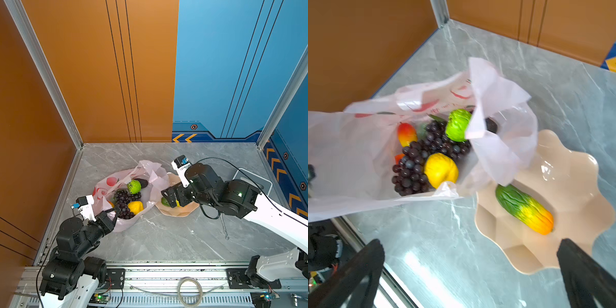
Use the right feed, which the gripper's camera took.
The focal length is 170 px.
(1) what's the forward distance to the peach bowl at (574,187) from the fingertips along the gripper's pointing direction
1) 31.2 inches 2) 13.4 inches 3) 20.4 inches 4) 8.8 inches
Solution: 4
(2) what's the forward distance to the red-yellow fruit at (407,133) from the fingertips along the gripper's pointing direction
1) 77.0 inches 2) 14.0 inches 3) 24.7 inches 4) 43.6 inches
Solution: 2
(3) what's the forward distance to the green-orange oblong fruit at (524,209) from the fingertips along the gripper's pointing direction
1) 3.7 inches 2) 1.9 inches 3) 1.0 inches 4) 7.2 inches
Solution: 4
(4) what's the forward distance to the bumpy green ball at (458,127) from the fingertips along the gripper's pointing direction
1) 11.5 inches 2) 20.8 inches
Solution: 1
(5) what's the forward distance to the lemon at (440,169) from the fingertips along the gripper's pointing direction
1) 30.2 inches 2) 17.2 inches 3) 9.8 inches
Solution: 3
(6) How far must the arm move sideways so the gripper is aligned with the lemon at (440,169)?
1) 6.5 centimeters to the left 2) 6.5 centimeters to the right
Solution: 1
